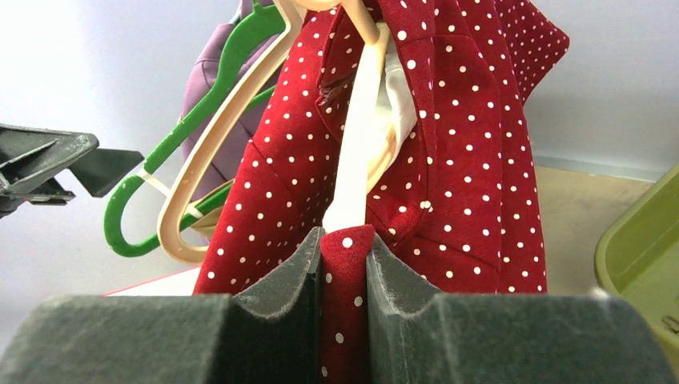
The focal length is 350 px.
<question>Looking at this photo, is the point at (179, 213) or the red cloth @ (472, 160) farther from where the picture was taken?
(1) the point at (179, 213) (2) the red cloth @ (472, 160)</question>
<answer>1</answer>
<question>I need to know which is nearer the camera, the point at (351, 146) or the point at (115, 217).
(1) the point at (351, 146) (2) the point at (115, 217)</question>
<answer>1</answer>
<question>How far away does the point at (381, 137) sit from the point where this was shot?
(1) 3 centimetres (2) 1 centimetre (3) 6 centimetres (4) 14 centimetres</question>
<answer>4</answer>
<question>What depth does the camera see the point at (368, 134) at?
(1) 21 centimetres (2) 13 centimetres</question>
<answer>2</answer>
